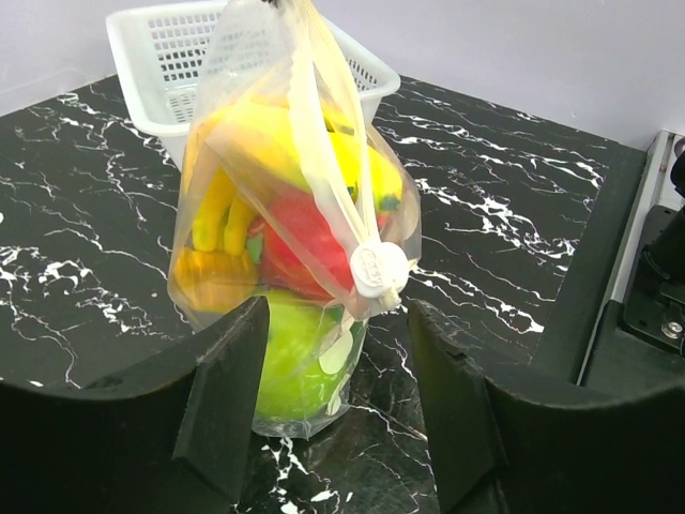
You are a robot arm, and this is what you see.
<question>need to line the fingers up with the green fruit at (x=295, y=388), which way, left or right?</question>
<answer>left</answer>
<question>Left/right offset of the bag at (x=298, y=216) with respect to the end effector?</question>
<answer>left by 0.7 inches</answer>
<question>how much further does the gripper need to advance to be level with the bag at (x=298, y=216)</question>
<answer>1.6 inches</answer>
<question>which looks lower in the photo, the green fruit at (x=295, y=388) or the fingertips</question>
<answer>the green fruit at (x=295, y=388)</answer>
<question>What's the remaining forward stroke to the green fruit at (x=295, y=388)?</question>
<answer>0.5 inches</answer>
